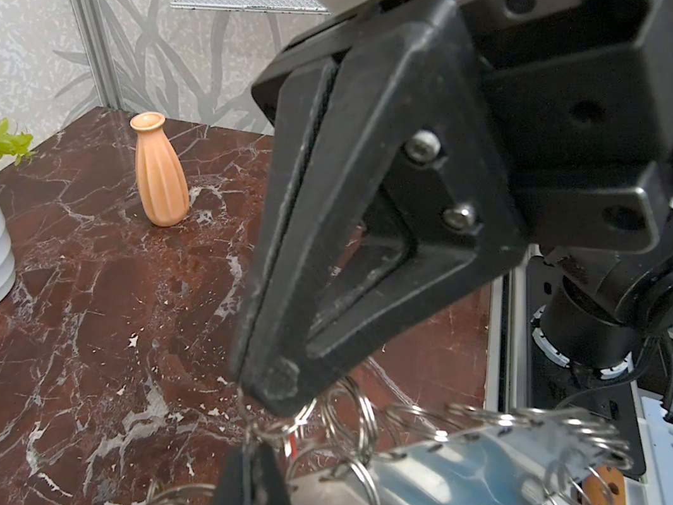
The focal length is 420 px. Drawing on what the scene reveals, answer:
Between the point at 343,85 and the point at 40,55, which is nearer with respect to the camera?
the point at 343,85

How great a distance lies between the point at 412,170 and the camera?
107mm

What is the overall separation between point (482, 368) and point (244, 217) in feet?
0.994

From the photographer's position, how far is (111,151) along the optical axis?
63.3cm

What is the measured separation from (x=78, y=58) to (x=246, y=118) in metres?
0.336

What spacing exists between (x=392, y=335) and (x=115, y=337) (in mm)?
367

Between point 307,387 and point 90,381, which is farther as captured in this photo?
point 90,381

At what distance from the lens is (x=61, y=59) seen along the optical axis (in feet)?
2.185

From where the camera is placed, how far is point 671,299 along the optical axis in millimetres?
314

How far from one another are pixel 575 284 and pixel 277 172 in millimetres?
311

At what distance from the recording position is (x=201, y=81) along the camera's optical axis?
28.46 inches

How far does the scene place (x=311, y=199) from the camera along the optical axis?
94 mm

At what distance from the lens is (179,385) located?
36.3 centimetres

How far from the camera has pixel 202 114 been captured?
76.3 centimetres

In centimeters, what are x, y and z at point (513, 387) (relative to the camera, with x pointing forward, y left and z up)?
(39.4, -14.0, -10.3)

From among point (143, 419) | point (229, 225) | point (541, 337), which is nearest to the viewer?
point (143, 419)

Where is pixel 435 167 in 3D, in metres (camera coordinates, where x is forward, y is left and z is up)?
(0.104, -0.022, 0.019)

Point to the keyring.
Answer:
(467, 464)
